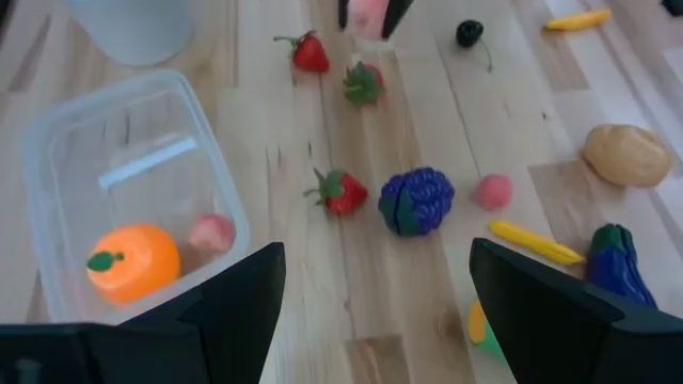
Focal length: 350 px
Hey, how wide's the small pink ball at pixel (494, 190)? Roughly is fine.
Answer:
0.03 m.
Depth comparison between the small pink ball at pixel (494, 190) and the toy orange at pixel (133, 262): which is farther?
Answer:
The small pink ball.
distance from camera to the tan potato at pixel (630, 158)? Roughly is fine.
Answer:
0.26 m.
